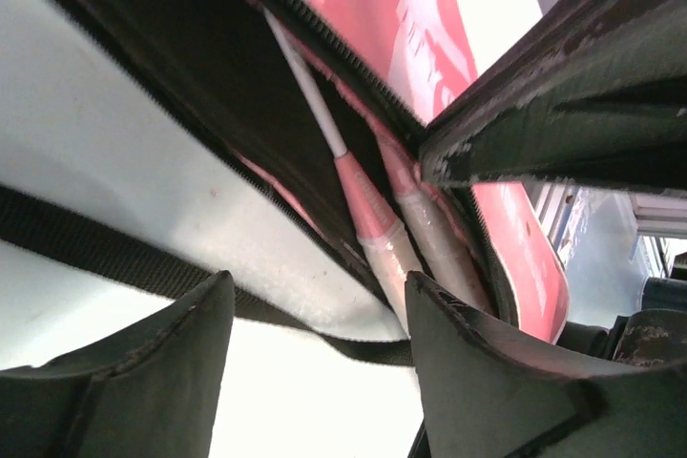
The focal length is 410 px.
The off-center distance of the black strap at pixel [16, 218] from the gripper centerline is 9.8 centimeters left.
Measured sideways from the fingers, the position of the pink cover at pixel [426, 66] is 4.2 centimeters right.
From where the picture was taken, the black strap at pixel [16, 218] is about 13.2 centimeters away.
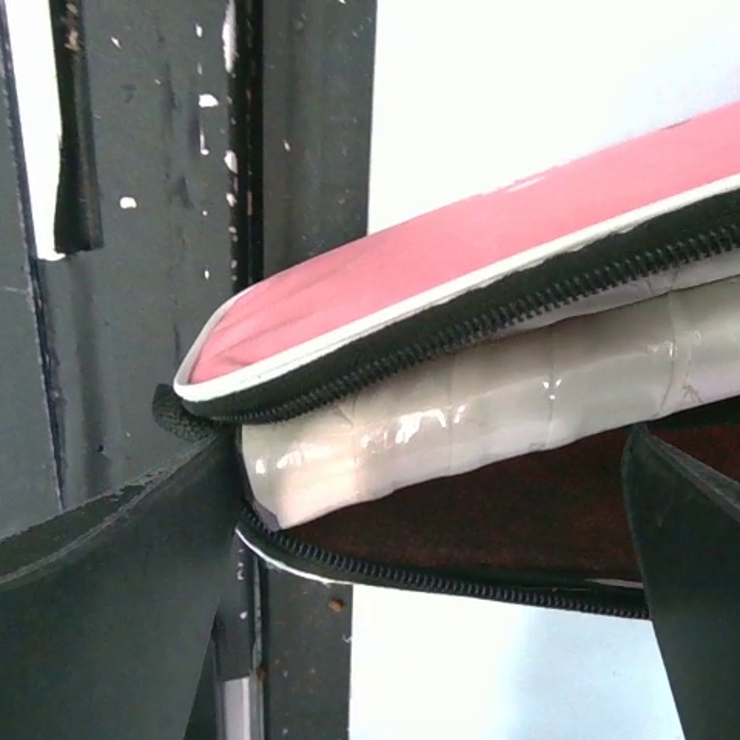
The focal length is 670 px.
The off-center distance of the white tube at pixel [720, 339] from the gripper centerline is 5.5 centimeters right.
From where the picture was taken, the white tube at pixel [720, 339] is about 12.5 centimeters away.
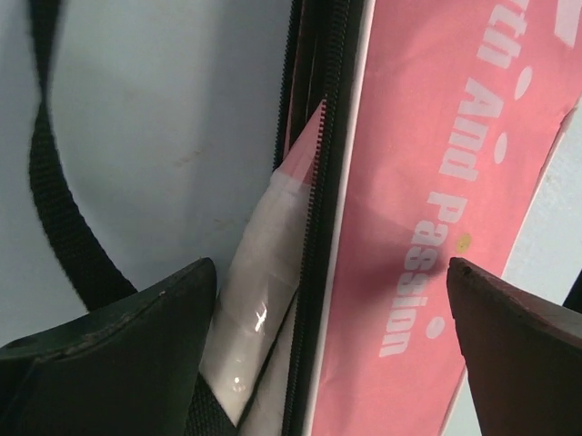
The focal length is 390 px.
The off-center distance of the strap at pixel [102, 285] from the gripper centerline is 8.1 centimeters left.
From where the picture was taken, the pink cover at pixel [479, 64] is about 13.2 centimeters away.
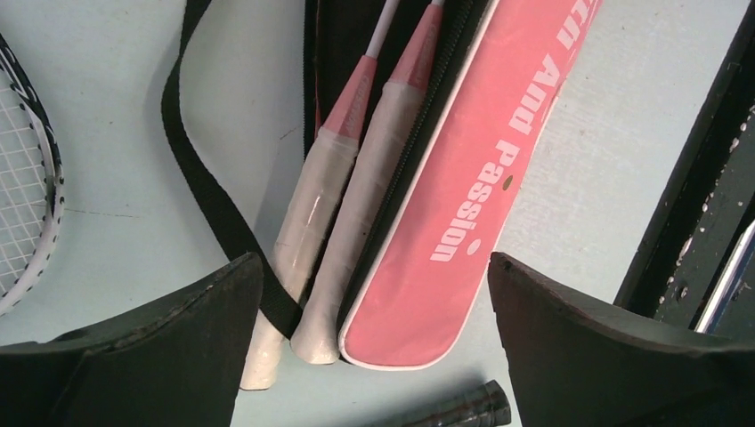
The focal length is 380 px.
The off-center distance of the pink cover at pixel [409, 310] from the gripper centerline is 1.9 centimeters right.
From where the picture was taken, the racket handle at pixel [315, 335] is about 21.4 centimeters away.
